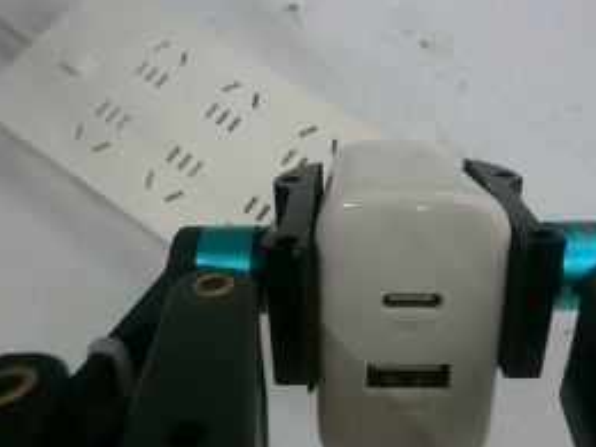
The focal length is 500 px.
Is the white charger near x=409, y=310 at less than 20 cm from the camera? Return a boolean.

True

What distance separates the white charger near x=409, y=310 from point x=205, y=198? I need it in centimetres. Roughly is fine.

About 14 cm apart.

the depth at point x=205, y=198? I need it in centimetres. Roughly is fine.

Maybe 21 cm.

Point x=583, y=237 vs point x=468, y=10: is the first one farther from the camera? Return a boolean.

False

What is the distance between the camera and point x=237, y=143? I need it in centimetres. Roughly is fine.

21 cm or so.

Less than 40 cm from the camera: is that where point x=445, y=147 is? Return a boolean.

True

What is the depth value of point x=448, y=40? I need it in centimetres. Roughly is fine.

The camera is 25 cm from point x=448, y=40.

